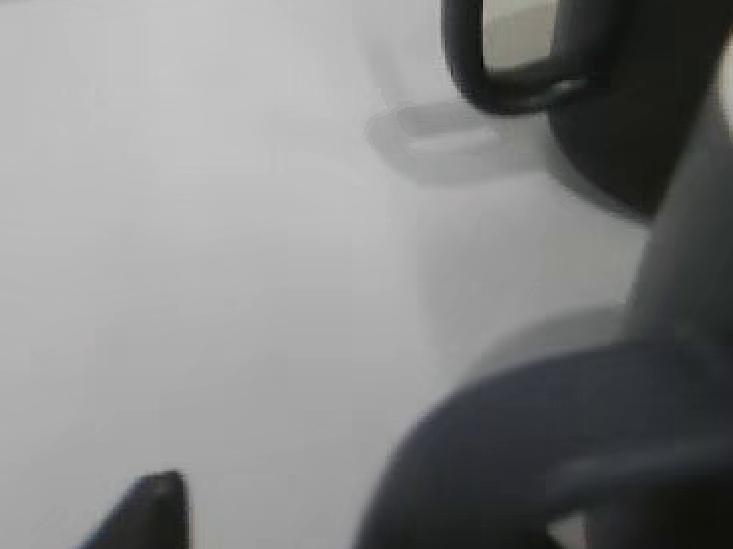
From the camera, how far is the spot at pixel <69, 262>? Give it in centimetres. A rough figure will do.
~22 cm
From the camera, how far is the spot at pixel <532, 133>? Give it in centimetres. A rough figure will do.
~25 cm
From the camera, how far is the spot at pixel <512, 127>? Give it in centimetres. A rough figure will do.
~25 cm
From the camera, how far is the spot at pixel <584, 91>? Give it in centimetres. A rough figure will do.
~21 cm
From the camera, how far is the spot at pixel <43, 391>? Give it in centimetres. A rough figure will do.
~19 cm
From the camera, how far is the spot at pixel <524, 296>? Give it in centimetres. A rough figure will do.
~20 cm
